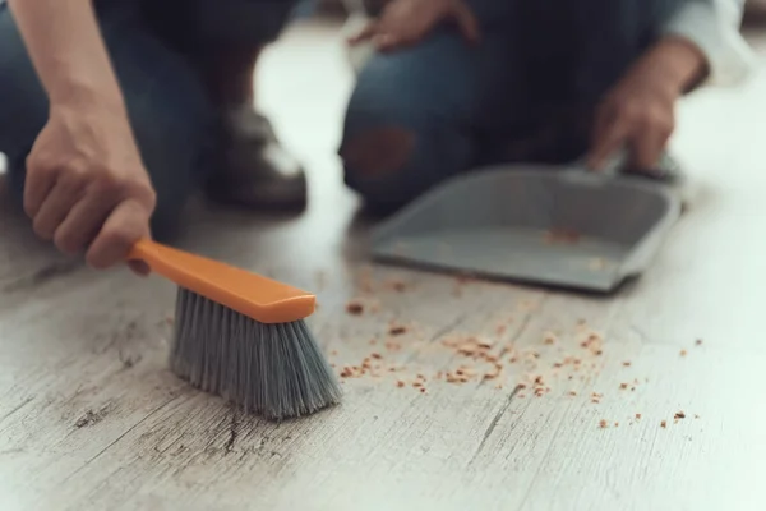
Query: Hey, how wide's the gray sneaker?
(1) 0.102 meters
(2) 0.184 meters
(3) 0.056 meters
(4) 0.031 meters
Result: 1
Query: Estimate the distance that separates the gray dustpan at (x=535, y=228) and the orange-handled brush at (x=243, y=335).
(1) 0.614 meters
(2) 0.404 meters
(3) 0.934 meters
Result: 2
